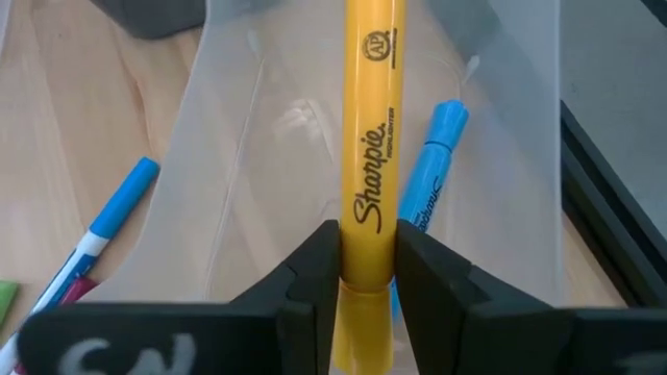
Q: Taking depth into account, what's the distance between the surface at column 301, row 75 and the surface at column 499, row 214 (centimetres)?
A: 13.9 cm
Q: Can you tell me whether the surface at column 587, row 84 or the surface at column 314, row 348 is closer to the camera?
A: The surface at column 314, row 348
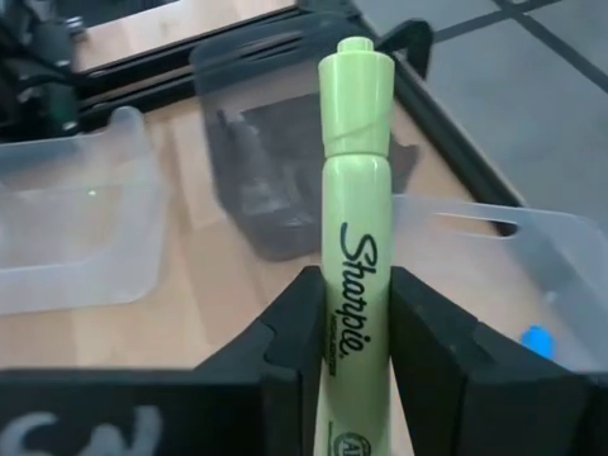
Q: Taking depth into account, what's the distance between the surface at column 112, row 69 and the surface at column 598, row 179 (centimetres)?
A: 146.0 cm
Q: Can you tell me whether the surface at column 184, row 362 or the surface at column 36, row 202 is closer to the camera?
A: The surface at column 184, row 362
